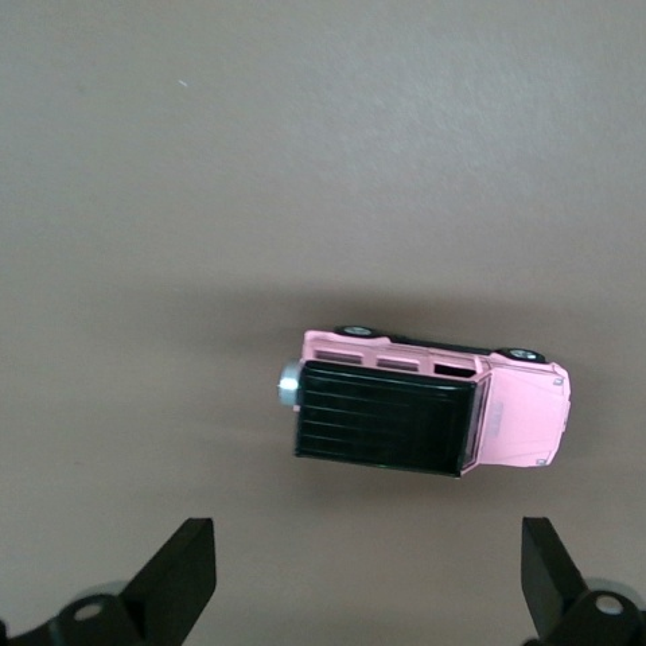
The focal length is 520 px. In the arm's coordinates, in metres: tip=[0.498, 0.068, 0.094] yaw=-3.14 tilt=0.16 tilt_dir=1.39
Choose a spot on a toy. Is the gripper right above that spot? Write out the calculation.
Toy: pixel (425, 416)
Going straight down, the gripper lands at: (381, 448)
Offset right in the picture ≈ 0.019 m
Offset up in the picture ≈ 0.013 m
Picture right, in the arm's axes = (cos(yaw), sin(yaw)) = (cos(-3.14), sin(-3.14)) = (-1.000, -0.002)
Picture up, in the arm's axes = (-sin(yaw), cos(yaw)) = (0.002, -1.000)
Move = offset right × picture right + offset up × picture up = 0.019 × (-1.000, -0.002) + 0.013 × (0.002, -1.000) = (-0.019, -0.013) m
Goal = tip + move = (0.498, 0.068) + (-0.019, -0.013) = (0.479, 0.055) m
Length of the move = √((-0.019)² + (-0.013)²) = 0.023 m
Lined up (within 0.02 m)? 0.023 ≥ 0.02, so no
